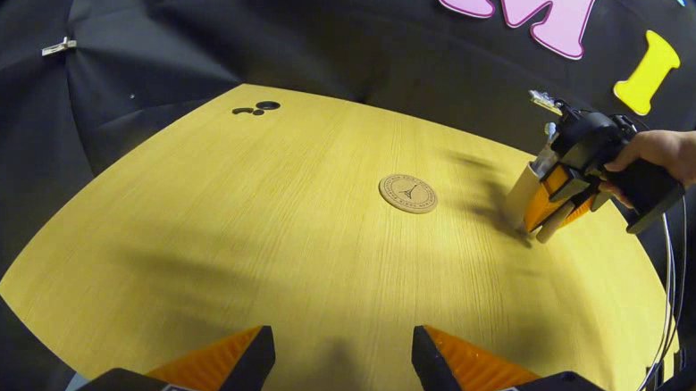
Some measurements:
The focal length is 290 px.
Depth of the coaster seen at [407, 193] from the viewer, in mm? 428 millimeters
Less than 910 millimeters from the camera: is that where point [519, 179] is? yes
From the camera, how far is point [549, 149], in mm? 338 millimeters
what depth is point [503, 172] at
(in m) 0.564 meters
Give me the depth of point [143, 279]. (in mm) 223 millimeters
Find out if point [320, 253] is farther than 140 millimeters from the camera yes
